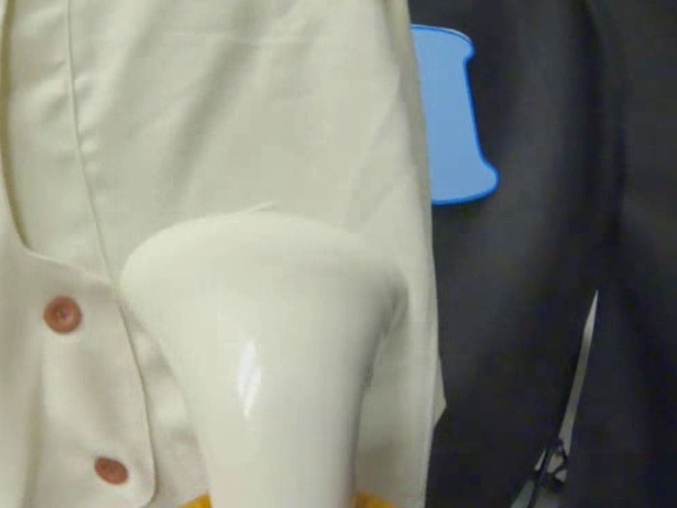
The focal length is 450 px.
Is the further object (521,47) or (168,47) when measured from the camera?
(521,47)

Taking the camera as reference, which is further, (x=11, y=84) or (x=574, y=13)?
(x=574, y=13)

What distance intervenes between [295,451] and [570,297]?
0.727m

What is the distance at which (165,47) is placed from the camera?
0.168 meters

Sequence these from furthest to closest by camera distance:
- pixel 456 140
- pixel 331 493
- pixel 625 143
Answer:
pixel 625 143, pixel 456 140, pixel 331 493

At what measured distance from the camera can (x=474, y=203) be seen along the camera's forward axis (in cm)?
62.5

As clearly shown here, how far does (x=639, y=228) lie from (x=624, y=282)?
0.117 metres

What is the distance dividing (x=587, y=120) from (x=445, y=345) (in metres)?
0.505

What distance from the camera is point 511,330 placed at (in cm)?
65.7

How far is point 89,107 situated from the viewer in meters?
0.156

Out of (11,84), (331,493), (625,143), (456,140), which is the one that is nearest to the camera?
(331,493)

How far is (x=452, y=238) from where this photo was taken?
24.32 inches

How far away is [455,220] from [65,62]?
0.542 metres

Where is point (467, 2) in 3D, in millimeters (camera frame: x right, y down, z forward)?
(224, -488, 618)

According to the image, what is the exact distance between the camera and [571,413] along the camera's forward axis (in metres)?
0.850

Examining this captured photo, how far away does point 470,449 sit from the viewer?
2.303 ft

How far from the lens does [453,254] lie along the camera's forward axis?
620 millimetres

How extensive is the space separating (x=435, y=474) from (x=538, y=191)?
56.4 cm

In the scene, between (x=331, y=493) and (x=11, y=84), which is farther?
(x=11, y=84)

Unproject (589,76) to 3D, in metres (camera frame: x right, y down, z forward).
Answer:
(0.461, -0.383, 0.667)

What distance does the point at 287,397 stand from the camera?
4.37 inches

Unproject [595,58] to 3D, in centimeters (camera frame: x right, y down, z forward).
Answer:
(49.3, -44.1, 67.7)

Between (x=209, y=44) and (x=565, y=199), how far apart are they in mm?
633
